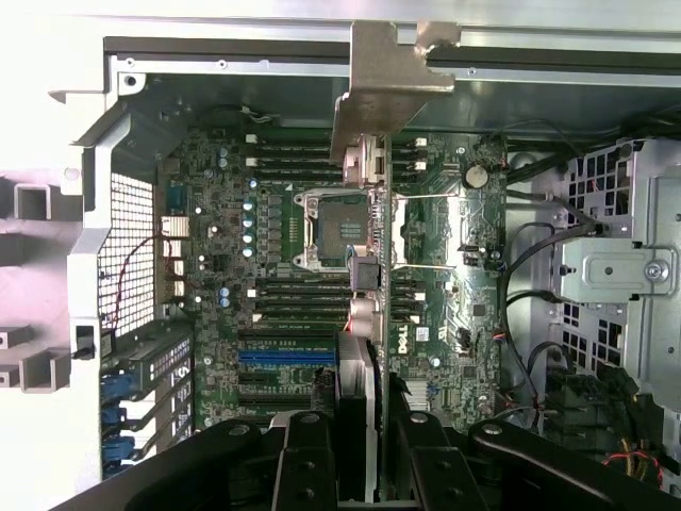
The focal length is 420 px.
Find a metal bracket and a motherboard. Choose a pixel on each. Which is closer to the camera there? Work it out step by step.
Metal bracket: pixel (603, 270), depth ≈ 30.5 cm
Motherboard: pixel (259, 196), depth ≈ 37.6 cm
Comparison: 30.5 < 37.6
Answer: metal bracket
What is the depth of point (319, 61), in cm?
22.7
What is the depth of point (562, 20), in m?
0.39
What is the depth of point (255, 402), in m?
0.39
